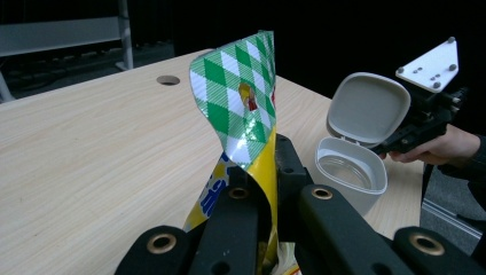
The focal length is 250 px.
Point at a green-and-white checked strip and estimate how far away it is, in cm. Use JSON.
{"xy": [238, 63], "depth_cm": 7.3}
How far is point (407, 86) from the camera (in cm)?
29.5
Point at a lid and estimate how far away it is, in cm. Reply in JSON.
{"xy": [370, 104], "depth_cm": 28.1}
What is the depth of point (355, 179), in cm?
28.2
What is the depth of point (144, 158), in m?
0.352
